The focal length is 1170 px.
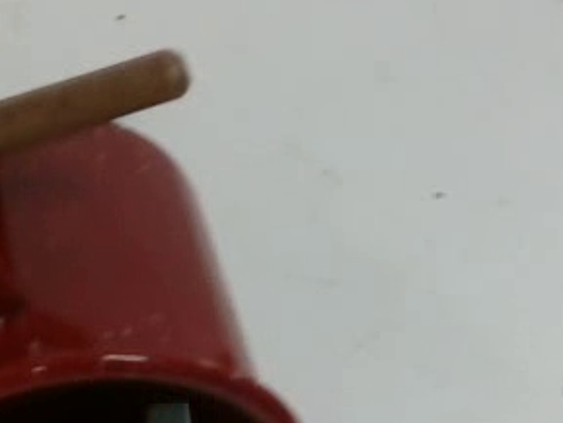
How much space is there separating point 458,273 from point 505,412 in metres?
0.068

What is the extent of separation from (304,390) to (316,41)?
210mm

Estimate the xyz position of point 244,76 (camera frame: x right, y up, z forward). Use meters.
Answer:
(-0.016, 0.058, 0.510)

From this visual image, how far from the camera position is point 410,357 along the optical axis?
1.344 ft

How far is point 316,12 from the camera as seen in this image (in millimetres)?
564

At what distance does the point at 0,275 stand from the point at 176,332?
0.034 metres

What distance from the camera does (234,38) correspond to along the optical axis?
0.529 meters

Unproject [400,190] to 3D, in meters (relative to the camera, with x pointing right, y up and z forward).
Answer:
(0.048, 0.009, 0.482)

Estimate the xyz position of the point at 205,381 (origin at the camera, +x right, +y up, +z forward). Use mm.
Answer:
(-14, -32, 217)

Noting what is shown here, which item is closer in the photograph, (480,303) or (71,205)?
(71,205)

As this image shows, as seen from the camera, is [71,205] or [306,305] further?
[306,305]

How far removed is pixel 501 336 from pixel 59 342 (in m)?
0.252

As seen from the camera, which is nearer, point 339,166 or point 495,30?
point 339,166

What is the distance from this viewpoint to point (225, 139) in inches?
18.68

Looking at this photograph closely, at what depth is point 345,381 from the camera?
1.290 feet

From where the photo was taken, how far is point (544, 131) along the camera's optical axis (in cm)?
54.4

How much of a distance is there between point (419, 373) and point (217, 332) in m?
0.188

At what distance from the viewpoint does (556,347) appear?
0.434 metres

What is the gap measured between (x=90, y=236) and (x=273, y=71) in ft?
0.953

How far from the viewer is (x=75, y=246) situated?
23.5cm

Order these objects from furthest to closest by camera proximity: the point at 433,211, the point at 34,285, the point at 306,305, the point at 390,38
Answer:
the point at 390,38 > the point at 433,211 > the point at 306,305 > the point at 34,285

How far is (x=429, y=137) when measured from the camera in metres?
0.515

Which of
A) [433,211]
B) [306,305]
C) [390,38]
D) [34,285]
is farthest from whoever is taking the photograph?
[390,38]
